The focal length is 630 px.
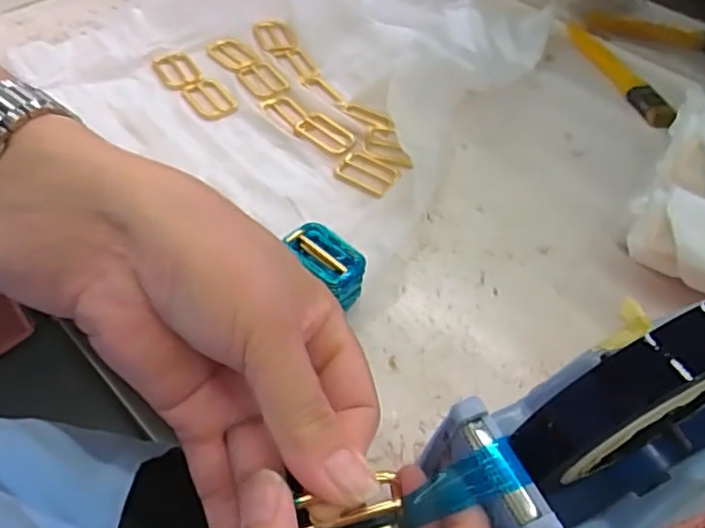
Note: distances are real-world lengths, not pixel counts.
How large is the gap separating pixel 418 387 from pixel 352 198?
0.480 feet

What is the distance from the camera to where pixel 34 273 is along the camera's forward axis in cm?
21.5

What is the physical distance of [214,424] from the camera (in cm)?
25.3

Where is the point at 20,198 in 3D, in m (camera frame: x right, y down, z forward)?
(-0.110, -0.022, 0.210)

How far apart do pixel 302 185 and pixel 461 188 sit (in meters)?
0.112

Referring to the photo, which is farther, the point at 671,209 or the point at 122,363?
the point at 671,209

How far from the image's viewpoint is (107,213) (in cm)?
20.8

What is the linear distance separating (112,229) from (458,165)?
29.7cm

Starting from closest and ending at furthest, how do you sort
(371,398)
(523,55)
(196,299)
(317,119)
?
(196,299) → (371,398) → (317,119) → (523,55)

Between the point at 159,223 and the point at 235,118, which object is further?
the point at 235,118

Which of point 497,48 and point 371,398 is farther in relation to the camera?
point 497,48

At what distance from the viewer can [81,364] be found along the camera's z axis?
1.213 meters

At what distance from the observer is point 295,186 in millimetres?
443

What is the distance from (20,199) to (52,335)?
1.114 meters

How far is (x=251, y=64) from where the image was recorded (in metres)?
0.531

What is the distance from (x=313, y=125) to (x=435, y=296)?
0.176 m

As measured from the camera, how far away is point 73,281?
213 millimetres

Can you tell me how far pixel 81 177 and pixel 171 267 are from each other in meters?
0.042

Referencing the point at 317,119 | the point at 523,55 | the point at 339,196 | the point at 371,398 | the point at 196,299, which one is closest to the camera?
the point at 196,299

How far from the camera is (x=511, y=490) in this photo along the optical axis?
0.218m

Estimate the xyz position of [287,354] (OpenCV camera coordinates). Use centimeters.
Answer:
(-2.2, 3.0, 21.2)

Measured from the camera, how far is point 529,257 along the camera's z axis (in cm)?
41.1

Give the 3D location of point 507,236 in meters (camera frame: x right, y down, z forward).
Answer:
(0.102, -0.018, 0.418)
